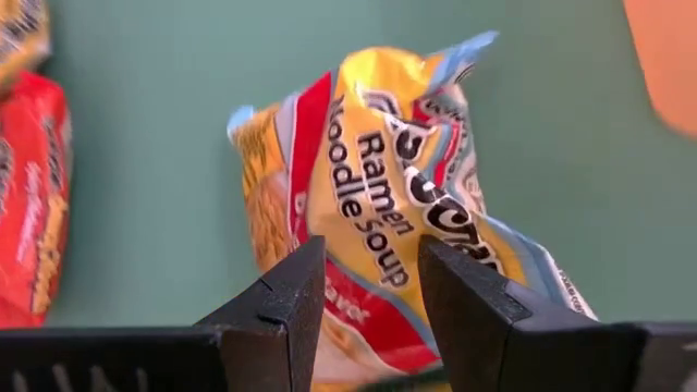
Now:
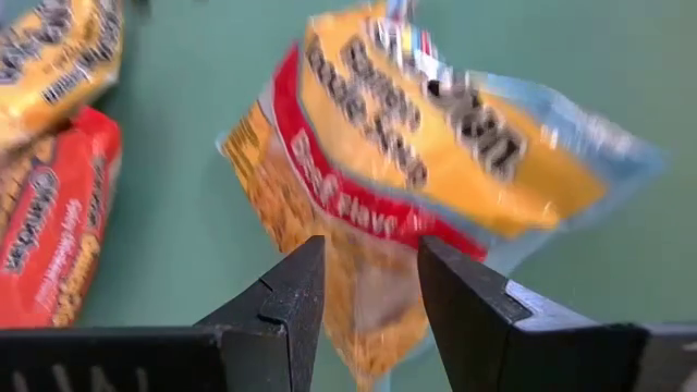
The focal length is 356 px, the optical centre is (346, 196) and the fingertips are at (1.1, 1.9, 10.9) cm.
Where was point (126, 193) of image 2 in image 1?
[85, 151]
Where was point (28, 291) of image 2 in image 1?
[8, 254]
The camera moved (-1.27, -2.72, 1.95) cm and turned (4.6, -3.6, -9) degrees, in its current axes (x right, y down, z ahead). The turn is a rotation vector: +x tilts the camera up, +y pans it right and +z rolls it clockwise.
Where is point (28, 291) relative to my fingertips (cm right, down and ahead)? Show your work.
In image 1: (8, 254)
Lens distortion: small
With the camera's turn undone = (8, 254) rotated by (-4.6, 3.6, 9) degrees = (38, 230)
Parallax in y = 230 − 291 = -61 px
Pixels from centre = 230 − 196 = 34 px
Depth = (focal length × move down − pixels from centre × move ahead) / parallax = (356 × (-2.72) − 34 × 1.95) / (-61) = (-968.32 − 66.3) / (-61) = -1034.62 / (-61) = 17.0 cm
Right of the camera ≈ -15.4 cm
Down from the camera ≈ 4.6 cm
From the fingertips = (right, down, depth) − fingertips = (-15.4, 4.6, 17.0) − (1.1, 1.9, 10.9) = (-16.5, 2.7, 6.1) cm
Between the fingers? no
